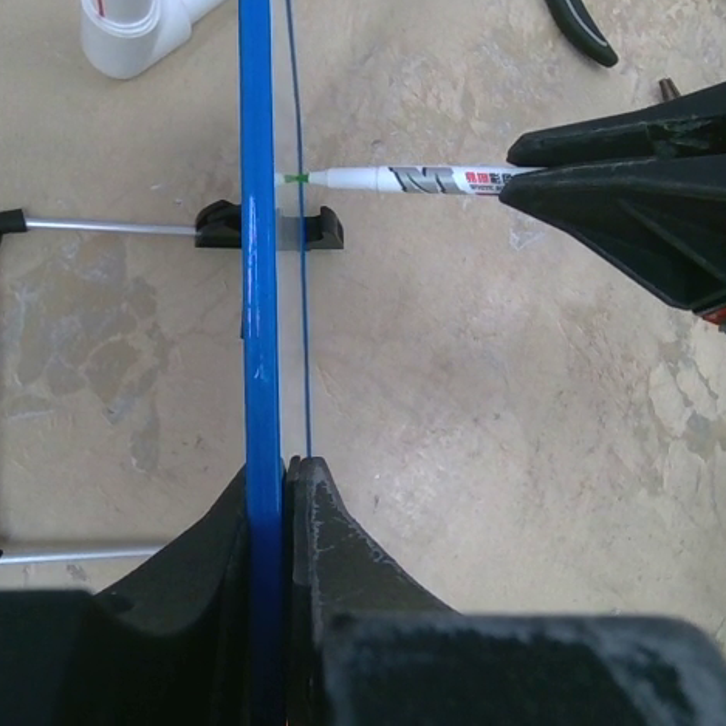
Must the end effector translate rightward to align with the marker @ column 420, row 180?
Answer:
Yes.
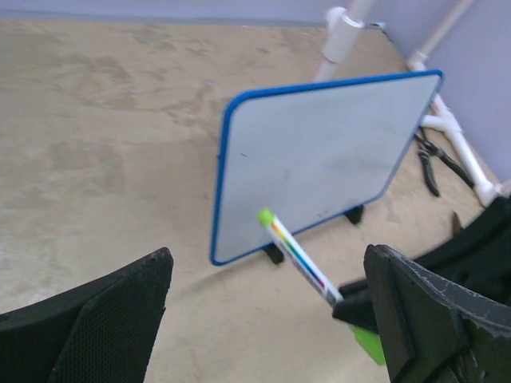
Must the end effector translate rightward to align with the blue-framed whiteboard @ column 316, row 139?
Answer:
Yes.
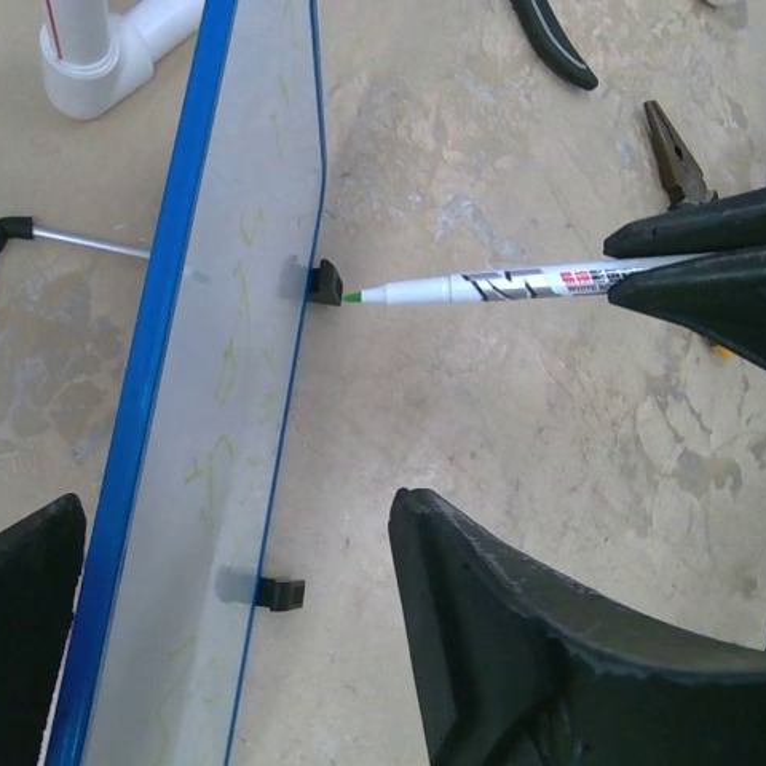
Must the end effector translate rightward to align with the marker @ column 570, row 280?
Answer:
Yes.
